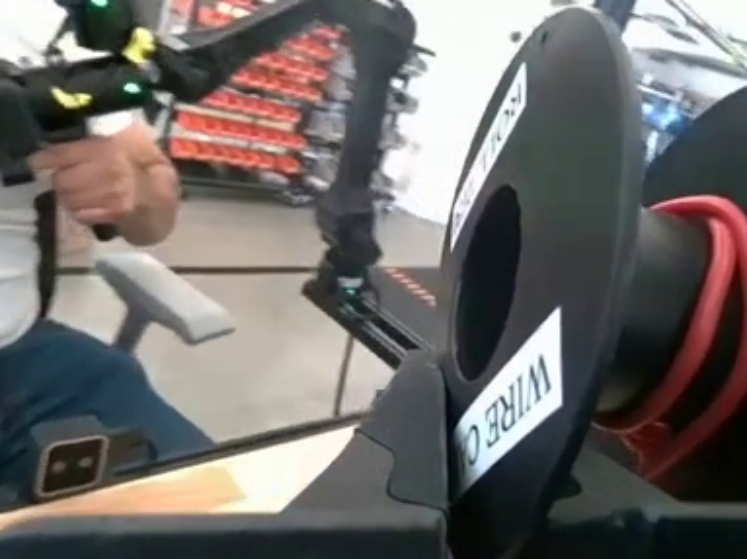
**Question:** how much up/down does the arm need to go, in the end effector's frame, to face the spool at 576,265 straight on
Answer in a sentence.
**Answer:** Moving 34 mm up aligns it.

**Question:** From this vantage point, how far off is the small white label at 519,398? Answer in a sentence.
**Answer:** It's roughly 68 mm from the lens.

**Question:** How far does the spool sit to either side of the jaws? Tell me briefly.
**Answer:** Probably 8 mm right.

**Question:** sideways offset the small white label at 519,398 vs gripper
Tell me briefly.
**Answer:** Around 4 mm right.

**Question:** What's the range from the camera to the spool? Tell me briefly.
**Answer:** Somewhere near 63 mm.

